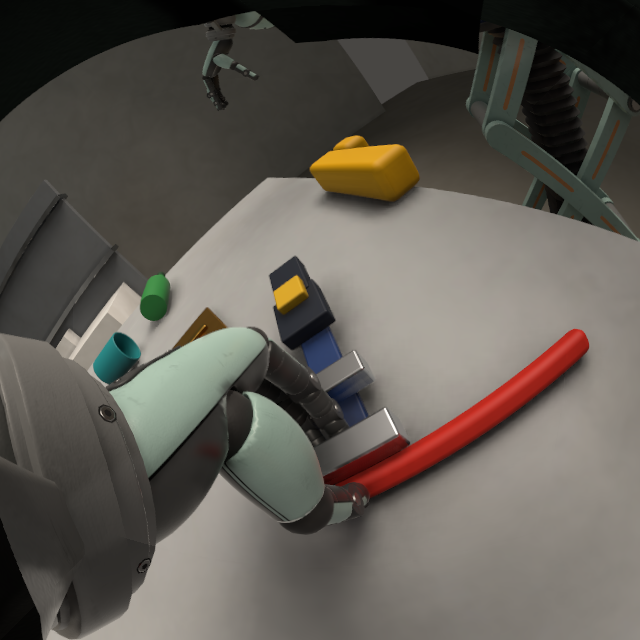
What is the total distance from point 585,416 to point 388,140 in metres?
3.913

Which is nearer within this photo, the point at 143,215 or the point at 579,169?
the point at 579,169

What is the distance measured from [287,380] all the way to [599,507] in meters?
0.170

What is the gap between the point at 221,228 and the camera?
0.901 m

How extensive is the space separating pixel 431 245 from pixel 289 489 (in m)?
0.251

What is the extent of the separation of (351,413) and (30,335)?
393.9 cm

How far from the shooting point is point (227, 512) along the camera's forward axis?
0.213 meters

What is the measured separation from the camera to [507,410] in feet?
0.445

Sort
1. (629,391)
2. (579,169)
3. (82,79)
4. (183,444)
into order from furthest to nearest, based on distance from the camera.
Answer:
1. (82,79)
2. (579,169)
3. (629,391)
4. (183,444)

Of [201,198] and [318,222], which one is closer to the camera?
[318,222]

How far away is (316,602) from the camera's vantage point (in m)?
0.131

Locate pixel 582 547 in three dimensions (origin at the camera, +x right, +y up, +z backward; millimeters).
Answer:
(118, -102, -78)

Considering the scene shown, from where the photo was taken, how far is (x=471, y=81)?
10.995 feet

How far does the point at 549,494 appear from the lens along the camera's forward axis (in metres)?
0.106

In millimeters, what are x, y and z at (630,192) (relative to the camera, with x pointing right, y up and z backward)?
(1570, 645, -933)

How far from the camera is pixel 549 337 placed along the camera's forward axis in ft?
0.508

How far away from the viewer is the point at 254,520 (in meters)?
0.195

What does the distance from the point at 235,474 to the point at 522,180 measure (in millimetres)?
2077

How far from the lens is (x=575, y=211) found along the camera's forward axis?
1.544 ft

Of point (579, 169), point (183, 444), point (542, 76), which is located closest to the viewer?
point (183, 444)

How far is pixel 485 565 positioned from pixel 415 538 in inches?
1.63

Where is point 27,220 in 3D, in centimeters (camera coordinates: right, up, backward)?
(-287.3, 97.7, -202.2)

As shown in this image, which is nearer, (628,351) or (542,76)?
(628,351)
